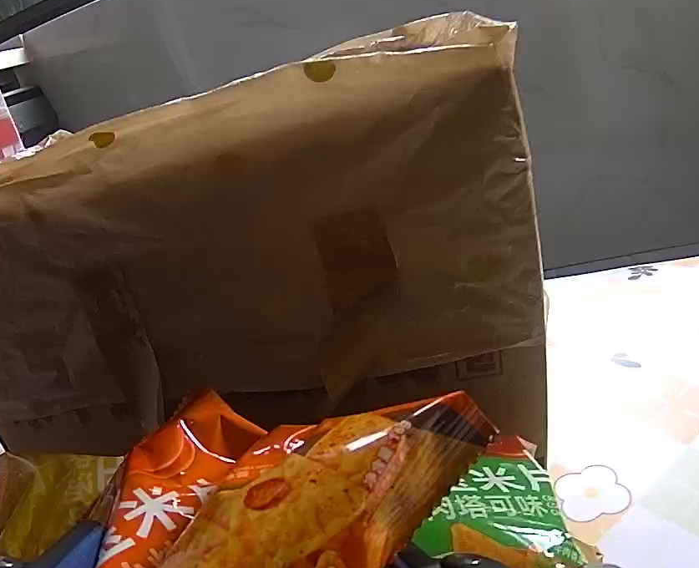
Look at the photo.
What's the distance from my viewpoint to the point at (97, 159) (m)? About 0.222 m
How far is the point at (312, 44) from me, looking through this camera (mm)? About 1420 mm
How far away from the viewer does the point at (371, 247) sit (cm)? About 23.8 cm
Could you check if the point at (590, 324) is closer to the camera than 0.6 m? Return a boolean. True
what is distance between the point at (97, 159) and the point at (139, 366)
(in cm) About 9.7 cm
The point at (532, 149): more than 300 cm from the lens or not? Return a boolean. False
